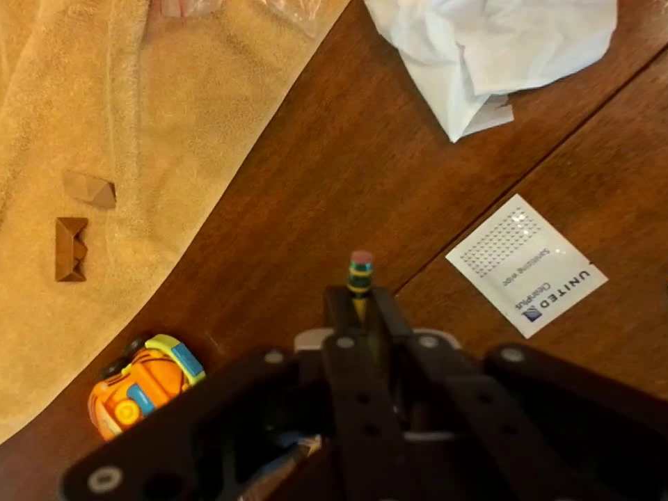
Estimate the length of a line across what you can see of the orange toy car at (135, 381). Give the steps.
Real span ≈ 10.6 cm
Endpoints: (89, 413), (186, 347)
Span in pixels = √((186 - 89)² + (413 - 347)²) = 117 px
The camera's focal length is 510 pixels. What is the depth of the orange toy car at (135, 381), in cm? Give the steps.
Depth = focal length × real span / span in pixels = 510 × 10.6 / 117 = 46.2 cm
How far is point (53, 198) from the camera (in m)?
0.493
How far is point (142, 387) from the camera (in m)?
0.428
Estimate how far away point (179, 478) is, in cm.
8.7
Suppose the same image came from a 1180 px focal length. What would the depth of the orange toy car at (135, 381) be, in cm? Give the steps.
Depth = focal length × real span / span in pixels = 1180 × 10.6 / 117 = 106.9 cm
